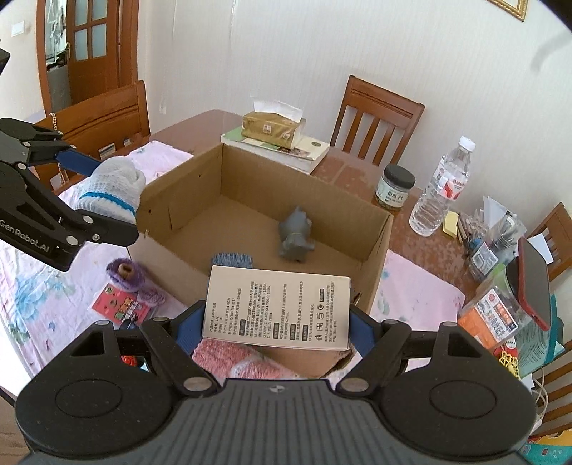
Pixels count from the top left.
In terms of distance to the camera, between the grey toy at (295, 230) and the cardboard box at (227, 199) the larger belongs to the cardboard box.
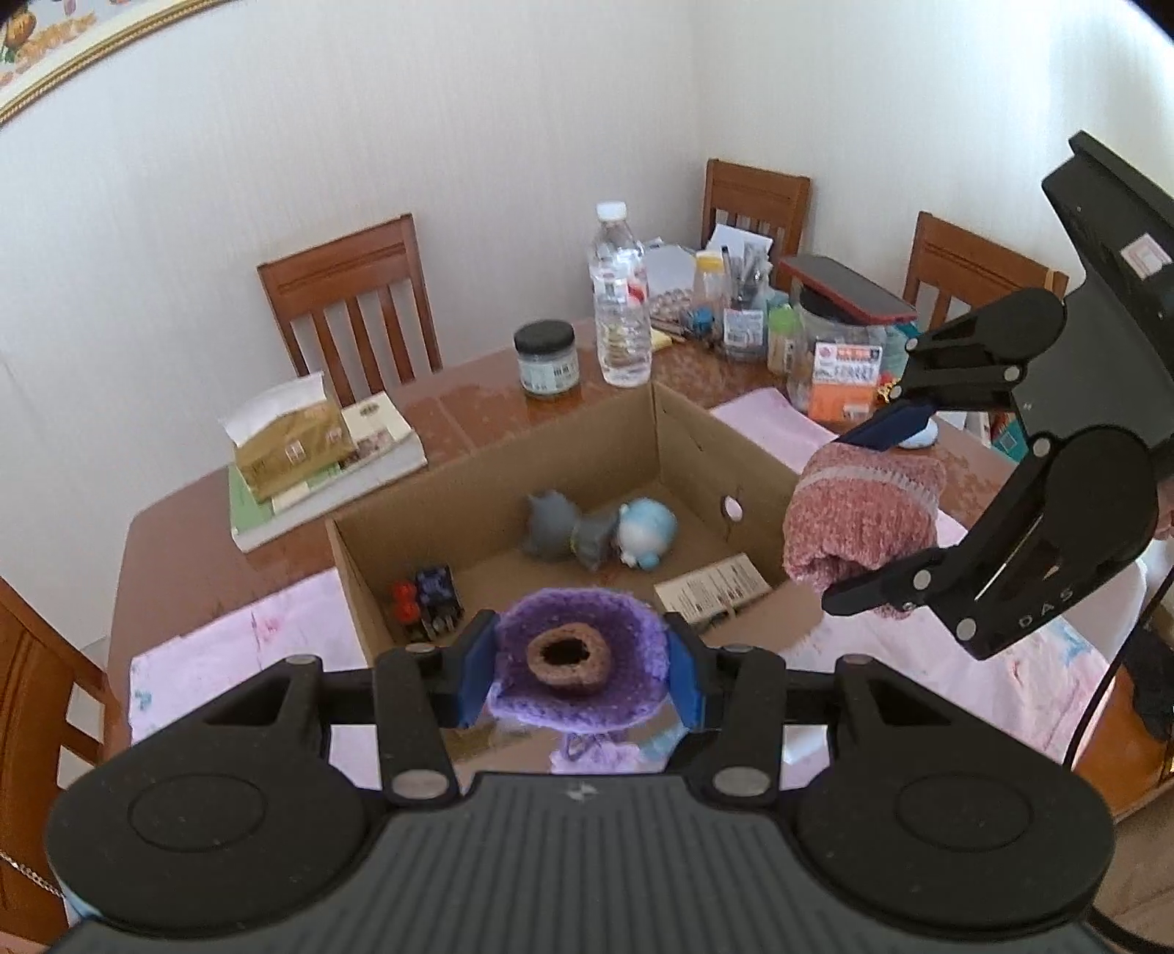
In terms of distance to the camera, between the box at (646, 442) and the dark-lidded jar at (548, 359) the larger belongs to the dark-lidded jar.
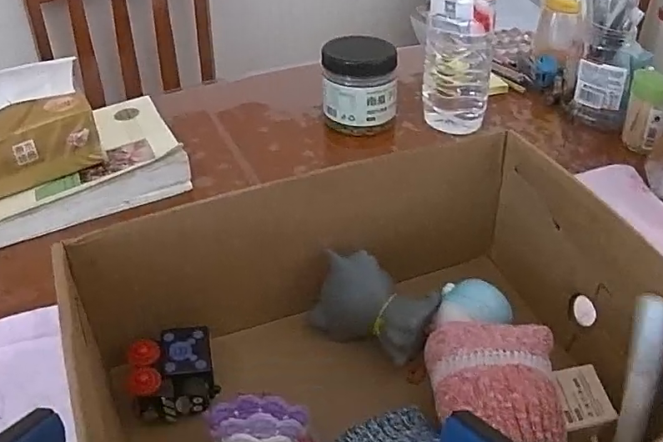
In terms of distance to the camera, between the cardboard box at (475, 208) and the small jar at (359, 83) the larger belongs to the small jar.
